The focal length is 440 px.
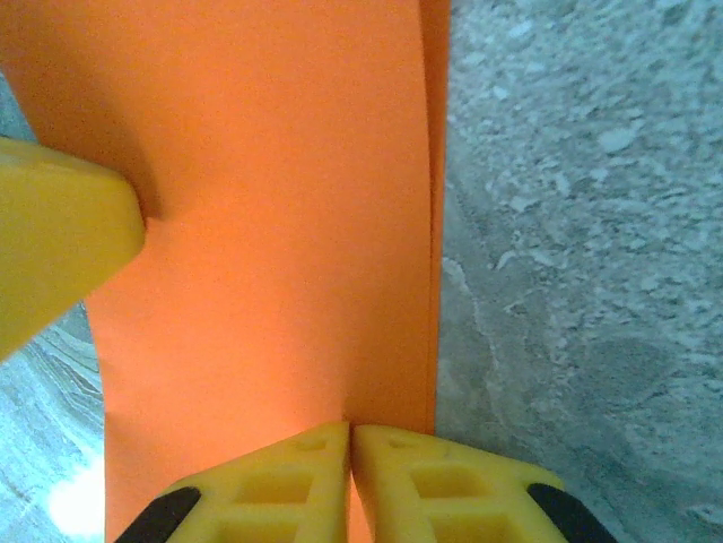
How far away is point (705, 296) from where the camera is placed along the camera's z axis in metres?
0.06

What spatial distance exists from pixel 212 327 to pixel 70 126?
0.05 m

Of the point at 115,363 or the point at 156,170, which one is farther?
the point at 115,363

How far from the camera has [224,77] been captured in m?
0.07

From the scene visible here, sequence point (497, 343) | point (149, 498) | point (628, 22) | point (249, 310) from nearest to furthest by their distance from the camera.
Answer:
point (628, 22) → point (497, 343) → point (249, 310) → point (149, 498)

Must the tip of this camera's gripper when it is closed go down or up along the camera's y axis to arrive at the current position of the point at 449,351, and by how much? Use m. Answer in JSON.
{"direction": "up", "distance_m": 0.022}

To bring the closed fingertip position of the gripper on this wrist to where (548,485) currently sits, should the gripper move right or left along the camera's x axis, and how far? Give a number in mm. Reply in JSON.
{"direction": "right", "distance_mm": 26}

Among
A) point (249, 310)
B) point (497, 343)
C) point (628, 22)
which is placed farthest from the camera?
point (249, 310)

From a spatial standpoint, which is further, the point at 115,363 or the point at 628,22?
the point at 115,363

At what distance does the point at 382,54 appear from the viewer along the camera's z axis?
0.06 m

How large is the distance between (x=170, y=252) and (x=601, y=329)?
8.4cm

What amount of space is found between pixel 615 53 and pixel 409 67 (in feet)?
0.08

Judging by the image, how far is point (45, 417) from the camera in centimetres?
15.9

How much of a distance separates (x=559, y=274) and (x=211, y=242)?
65 millimetres

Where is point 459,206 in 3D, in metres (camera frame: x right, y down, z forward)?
(0.014, -0.010, 0.065)

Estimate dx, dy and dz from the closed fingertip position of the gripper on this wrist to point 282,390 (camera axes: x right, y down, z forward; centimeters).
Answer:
(-1.8, -1.0, 0.2)

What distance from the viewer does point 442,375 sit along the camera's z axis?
77 mm

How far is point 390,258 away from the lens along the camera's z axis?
7.2 centimetres

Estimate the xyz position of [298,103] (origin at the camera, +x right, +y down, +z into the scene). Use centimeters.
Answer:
(-1.0, -2.7, 6.9)

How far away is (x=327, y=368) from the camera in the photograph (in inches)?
3.43

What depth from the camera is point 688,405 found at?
0.06 meters

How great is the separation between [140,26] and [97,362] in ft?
0.31

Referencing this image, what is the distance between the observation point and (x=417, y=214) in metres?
0.07

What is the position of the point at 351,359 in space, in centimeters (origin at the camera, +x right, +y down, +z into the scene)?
(-0.2, 1.6, 8.4)

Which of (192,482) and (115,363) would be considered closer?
(192,482)

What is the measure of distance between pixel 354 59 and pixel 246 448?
0.299ft

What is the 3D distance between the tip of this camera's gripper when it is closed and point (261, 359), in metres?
0.03
